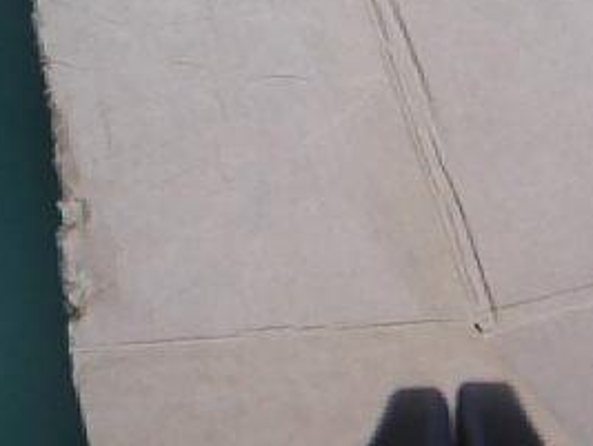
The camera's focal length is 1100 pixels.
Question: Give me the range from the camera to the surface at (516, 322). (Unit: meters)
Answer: about 0.276 meters

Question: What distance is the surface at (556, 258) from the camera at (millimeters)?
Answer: about 285 millimeters

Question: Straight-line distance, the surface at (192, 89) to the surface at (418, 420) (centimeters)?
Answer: about 22.3 centimeters

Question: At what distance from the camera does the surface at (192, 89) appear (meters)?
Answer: about 0.318 meters

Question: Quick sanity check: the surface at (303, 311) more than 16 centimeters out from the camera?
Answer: yes

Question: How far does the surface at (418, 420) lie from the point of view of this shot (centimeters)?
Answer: about 10.6 centimeters

